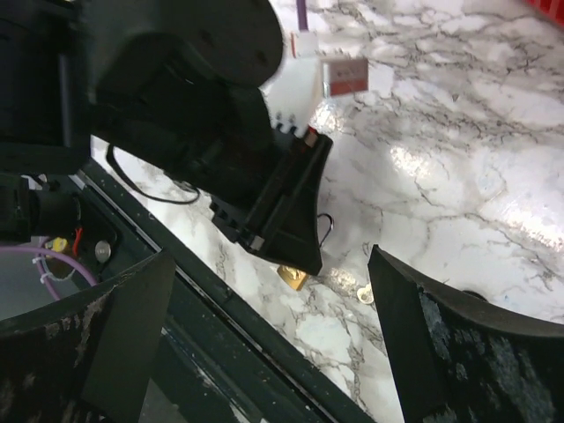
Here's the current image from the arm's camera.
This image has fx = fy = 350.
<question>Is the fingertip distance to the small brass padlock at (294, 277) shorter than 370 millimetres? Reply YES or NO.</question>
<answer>YES.</answer>
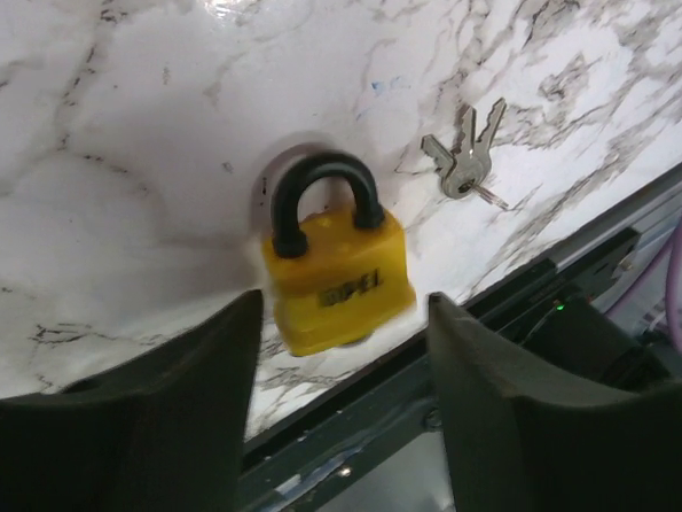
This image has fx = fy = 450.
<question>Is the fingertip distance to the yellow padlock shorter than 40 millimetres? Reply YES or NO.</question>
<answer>YES.</answer>
